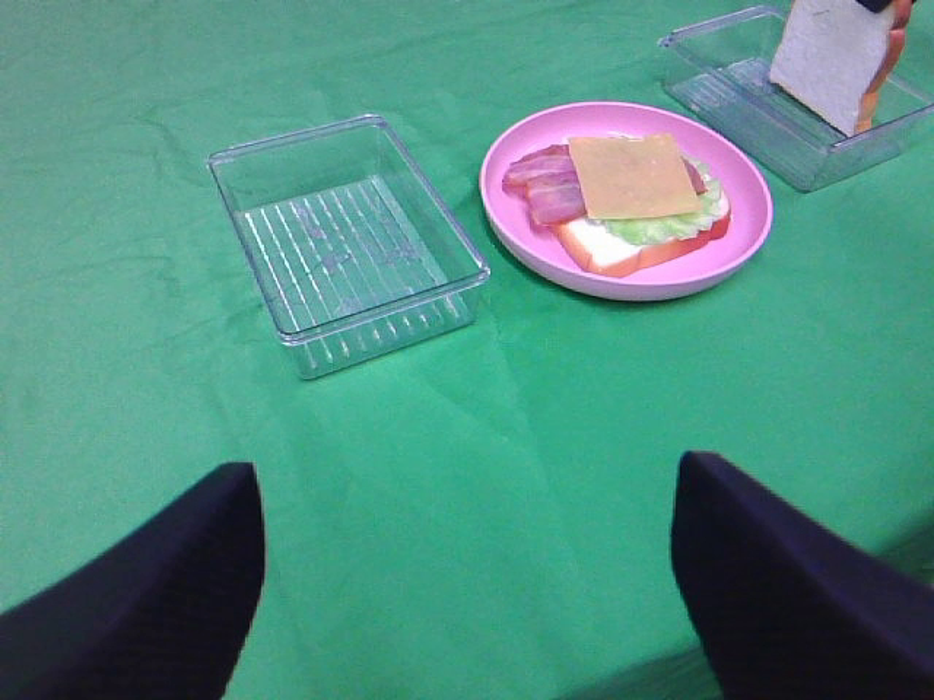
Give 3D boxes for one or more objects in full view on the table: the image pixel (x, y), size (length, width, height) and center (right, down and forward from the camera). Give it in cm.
- clear plastic container: [353, 257], [19.4, 13.1, 5.0], [-8.2, -7.9, 49.1] cm

